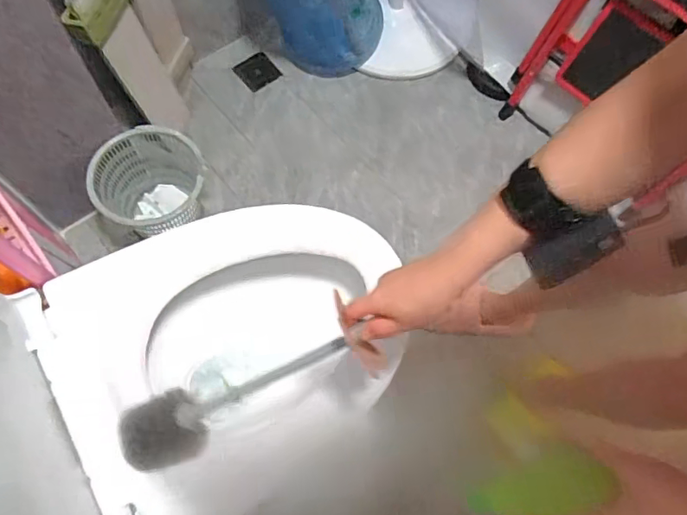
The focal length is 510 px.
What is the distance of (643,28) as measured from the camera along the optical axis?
1.02 metres

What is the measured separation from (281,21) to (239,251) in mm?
741

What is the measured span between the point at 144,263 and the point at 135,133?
0.46m

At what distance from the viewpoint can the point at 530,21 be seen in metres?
1.24

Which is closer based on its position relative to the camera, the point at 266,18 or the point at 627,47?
the point at 627,47

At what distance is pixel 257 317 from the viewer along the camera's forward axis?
0.88m

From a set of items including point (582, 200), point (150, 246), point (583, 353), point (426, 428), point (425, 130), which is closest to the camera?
point (582, 200)

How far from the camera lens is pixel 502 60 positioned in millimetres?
1297

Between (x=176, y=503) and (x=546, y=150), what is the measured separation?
22.07 inches

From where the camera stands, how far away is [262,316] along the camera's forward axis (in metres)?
0.88

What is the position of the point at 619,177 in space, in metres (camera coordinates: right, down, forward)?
(0.201, -0.058, 0.372)

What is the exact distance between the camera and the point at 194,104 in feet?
4.33

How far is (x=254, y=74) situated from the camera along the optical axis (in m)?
1.40

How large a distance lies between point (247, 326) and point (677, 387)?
0.66 meters

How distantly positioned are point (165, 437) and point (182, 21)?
1118 millimetres

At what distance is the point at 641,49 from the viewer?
1.05 meters

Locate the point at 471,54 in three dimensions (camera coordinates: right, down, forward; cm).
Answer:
(33.1, -52.6, 132.3)

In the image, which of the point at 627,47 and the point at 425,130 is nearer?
the point at 627,47

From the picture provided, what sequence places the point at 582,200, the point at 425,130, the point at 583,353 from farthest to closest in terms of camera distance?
the point at 425,130 > the point at 583,353 > the point at 582,200

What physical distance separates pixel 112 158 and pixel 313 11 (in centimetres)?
58.3

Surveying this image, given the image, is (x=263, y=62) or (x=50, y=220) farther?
(x=263, y=62)

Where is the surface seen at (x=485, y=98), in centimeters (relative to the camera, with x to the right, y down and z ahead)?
(38.3, -43.0, 137.4)

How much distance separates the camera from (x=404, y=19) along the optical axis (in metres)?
1.42
